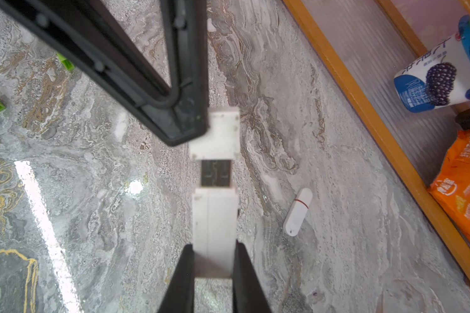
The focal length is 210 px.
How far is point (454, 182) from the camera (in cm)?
26.7
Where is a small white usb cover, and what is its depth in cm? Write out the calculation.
Pixel: (296, 216)
Opposite edges: (288, 234), (308, 188)
Size in the image = sqrt((308 - 288)**2 + (234 - 188)**2) = 50 px
Real size ~ 5.8 cm
Distance = focal length * real size / size in the image = 210 * 5.8 / 50 = 24.4 cm
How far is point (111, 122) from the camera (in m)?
0.243
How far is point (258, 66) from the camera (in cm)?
30.2
